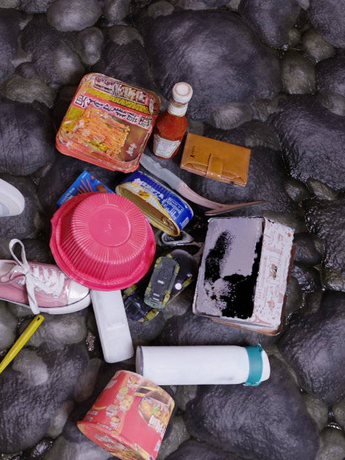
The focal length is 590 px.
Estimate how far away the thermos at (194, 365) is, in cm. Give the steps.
Edges: (136, 368), (270, 365)
True span parallel to the image plane ≈ 22.9 cm
Apparent span = sqrt((270 - 136)^2 + (368 - 365)^2) = 134 px
Depth = focal length * true span / apparent span = 590 * 22.9 / 134 = 100.8 cm
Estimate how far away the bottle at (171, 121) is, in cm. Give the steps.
Edges: (190, 85), (157, 157)
True span parallel to the image plane ≈ 14.4 cm
Apparent span = sqrt((190 - 157)^2 + (157 - 85)^2) = 79 px
Depth = focal length * true span / apparent span = 590 * 14.4 / 79 = 107.5 cm
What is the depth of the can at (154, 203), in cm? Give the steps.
Edges: (124, 179), (186, 225)
True span parallel to the image plane ≈ 14.4 cm
Apparent span = sqrt((186 - 124)^2 + (225 - 179)^2) = 77 px
Depth = focal length * true span / apparent span = 590 * 14.4 / 77 = 110.3 cm
